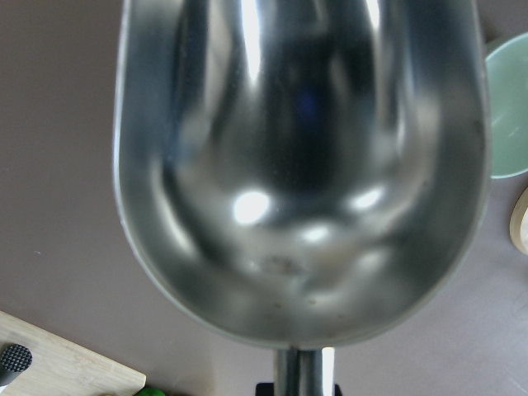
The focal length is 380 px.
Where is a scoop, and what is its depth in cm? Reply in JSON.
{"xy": [301, 172], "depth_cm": 13.8}
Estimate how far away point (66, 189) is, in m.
0.361
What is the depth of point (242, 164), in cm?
13.8
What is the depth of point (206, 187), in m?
0.136
